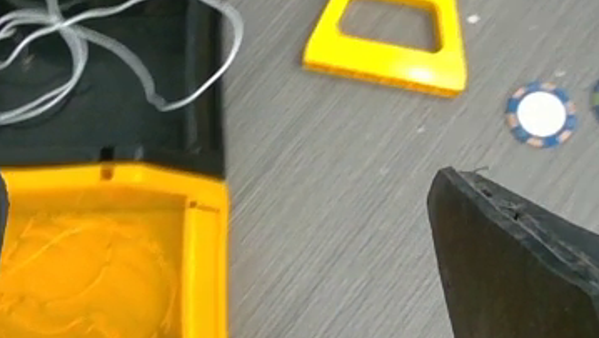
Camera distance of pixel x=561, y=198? 44.0 centimetres.
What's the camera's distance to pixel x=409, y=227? 43.1 centimetres.
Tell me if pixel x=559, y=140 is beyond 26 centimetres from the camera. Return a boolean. True
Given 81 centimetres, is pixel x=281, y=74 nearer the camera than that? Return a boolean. True
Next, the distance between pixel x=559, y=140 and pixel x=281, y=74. 17.1 centimetres.
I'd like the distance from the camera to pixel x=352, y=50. 43.1 centimetres.
